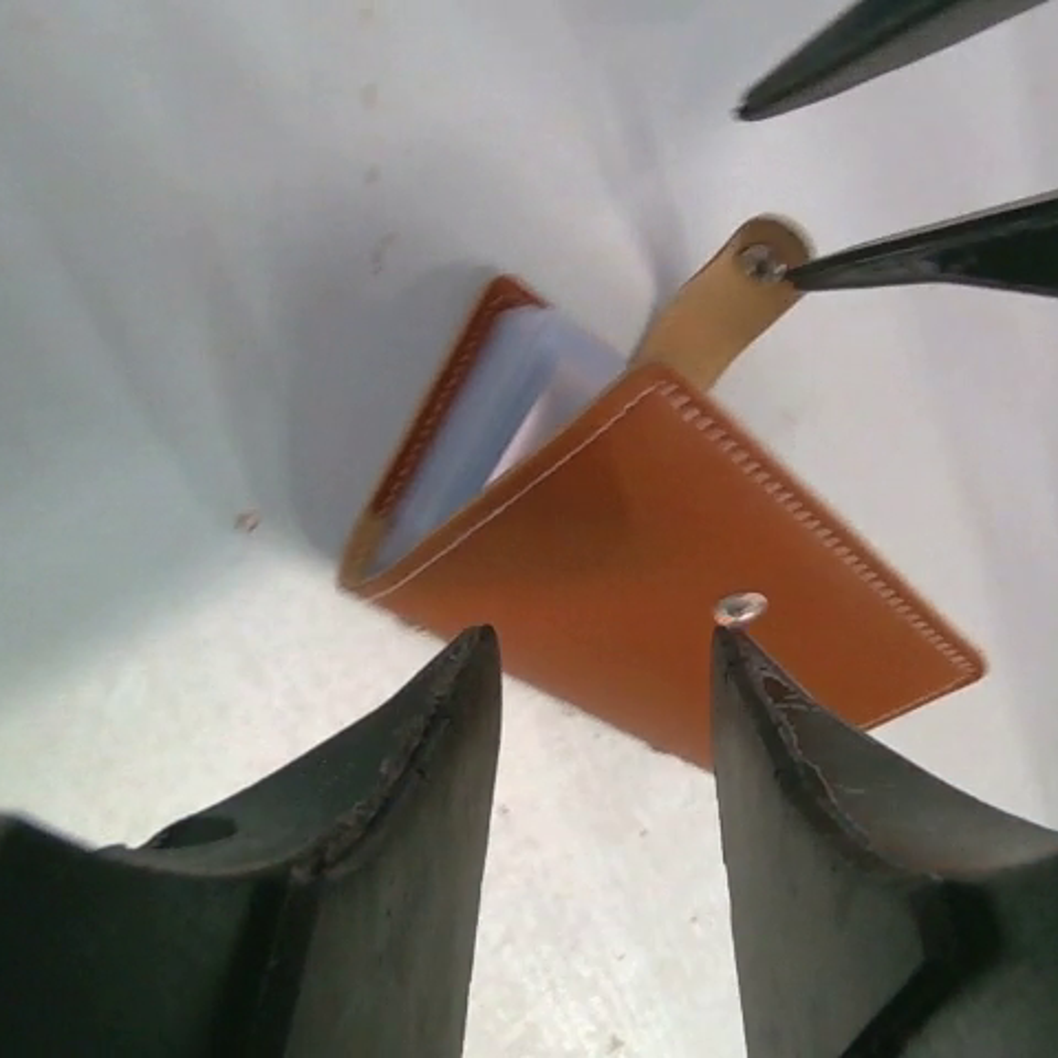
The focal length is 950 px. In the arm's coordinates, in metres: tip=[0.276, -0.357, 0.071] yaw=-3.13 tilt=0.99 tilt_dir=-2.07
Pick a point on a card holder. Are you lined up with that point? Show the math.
Card holder: pixel (644, 530)
Spot straight below the gripper: (493, 617)
Offset right in the image ≈ 0.015 m
Offset up in the image ≈ 0.017 m
Image right, in the arm's axes = (cos(yaw), sin(yaw)) = (cos(-3.13), sin(-3.13)) = (-1.000, -0.012)
Image up, in the arm's axes = (-sin(yaw), cos(yaw)) = (0.012, -1.000)
Move = offset right × image right + offset up × image up = 0.015 × (-1.000, -0.012) + 0.017 × (0.012, -1.000) = (-0.015, -0.017) m
Target = tip + move = (0.276, -0.357) + (-0.015, -0.017) = (0.261, -0.374) m
Distance to move = √((-0.015)² + (-0.017)²) = 0.023 m
Lined up (within 0.02 m)? 0.023 ≥ 0.02, so no
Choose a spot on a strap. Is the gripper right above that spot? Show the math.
Strap: pixel (735, 296)
Spot straight below the gripper: (493, 617)
Offset right in the image ≈ 0.058 m
Offset up in the image ≈ 0.064 m
Image right, in the arm's axes = (cos(yaw), sin(yaw)) = (cos(-3.13), sin(-3.13)) = (-1.000, -0.012)
Image up, in the arm's axes = (-sin(yaw), cos(yaw)) = (0.012, -1.000)
Move = offset right × image right + offset up × image up = 0.058 × (-1.000, -0.012) + 0.064 × (0.012, -1.000) = (-0.057, -0.065) m
Target = tip + move = (0.276, -0.357) + (-0.057, -0.065) = (0.219, -0.422) m
Distance to move = √((-0.057)² + (-0.065)²) = 0.086 m
Lined up (within 0.02 m)? 0.086 ≥ 0.02, so no
